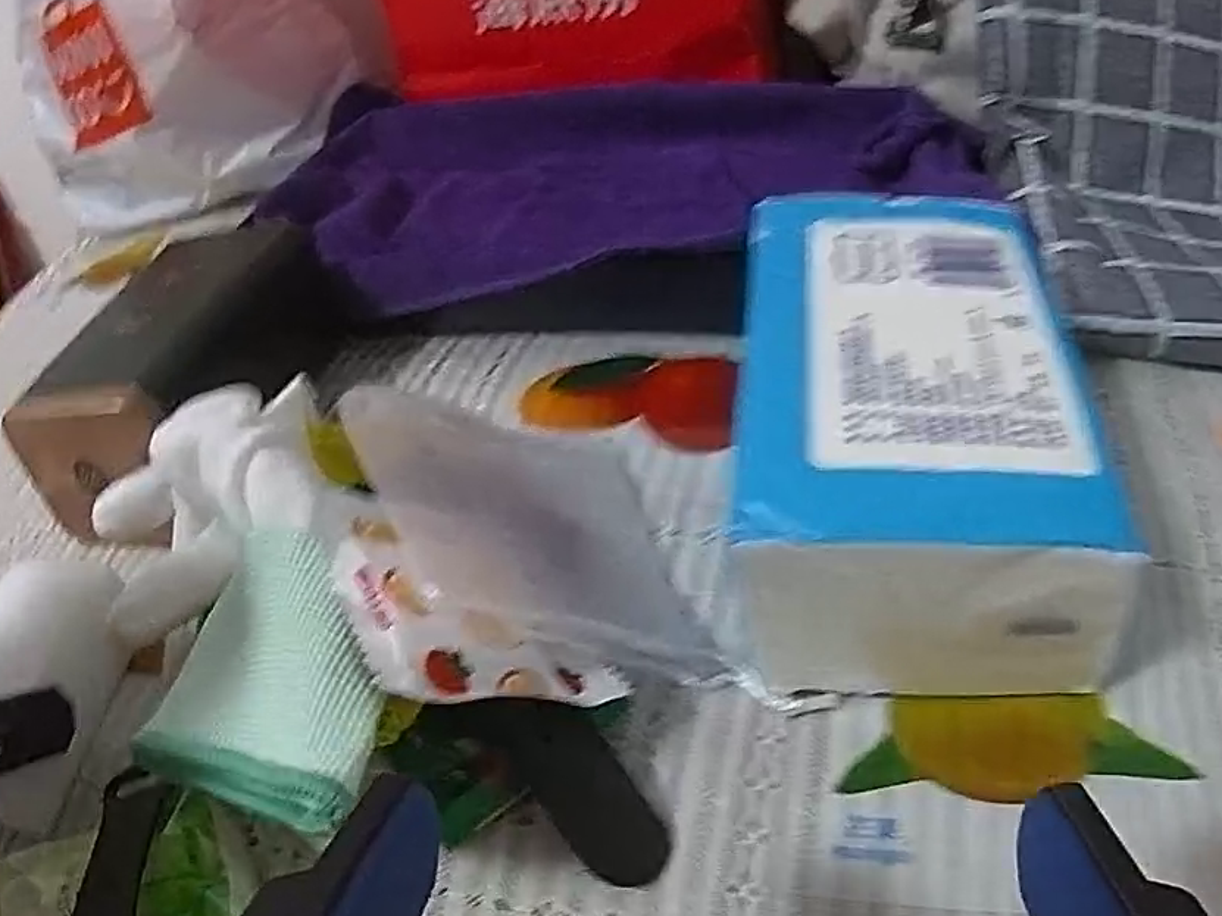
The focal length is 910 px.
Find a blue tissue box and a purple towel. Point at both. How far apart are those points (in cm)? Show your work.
Blue tissue box: at (931, 516), depth ~ 18.3 cm
Purple towel: at (433, 205), depth ~ 43.7 cm
Difference across the image ~ 26.4 cm
Depth difference = 43.7 - 18.3 = 25.4 cm
Straight-line distance = sqrt(difference across the image**2 + depth difference**2) = sqrt(26.4**2 + 25.4**2) = 36.6 cm
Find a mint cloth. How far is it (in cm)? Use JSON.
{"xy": [269, 716], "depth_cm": 16.8}
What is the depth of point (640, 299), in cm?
32.4
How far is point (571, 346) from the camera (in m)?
0.338
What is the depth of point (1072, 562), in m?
0.180
